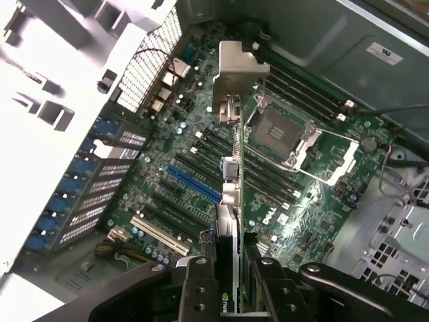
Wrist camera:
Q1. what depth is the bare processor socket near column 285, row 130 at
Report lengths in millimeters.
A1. Its depth is about 353mm.

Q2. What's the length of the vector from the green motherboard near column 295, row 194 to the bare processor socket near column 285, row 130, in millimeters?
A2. Roughly 85mm in a straight line.

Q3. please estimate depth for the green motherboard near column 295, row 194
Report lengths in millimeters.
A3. It's about 340mm away.

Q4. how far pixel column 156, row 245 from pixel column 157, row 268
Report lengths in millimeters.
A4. roughly 274mm

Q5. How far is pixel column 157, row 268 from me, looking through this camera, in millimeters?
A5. It's about 100mm away.

